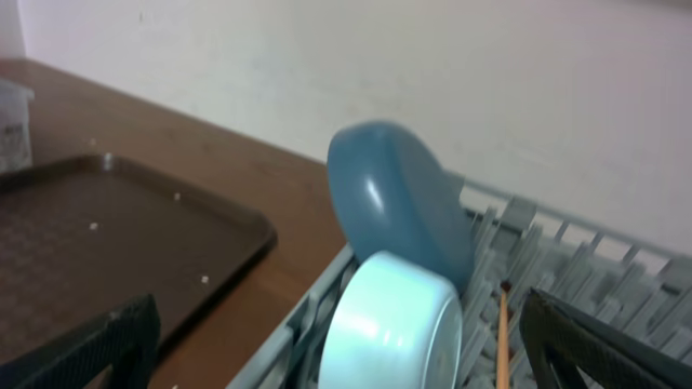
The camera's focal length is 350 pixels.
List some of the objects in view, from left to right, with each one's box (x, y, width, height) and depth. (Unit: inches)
brown tray: [0, 155, 276, 209]; 13.9 in
gray dish rack: [227, 173, 465, 216]; 16.3 in
light blue bowl: [328, 122, 147, 172]; 10.7 in

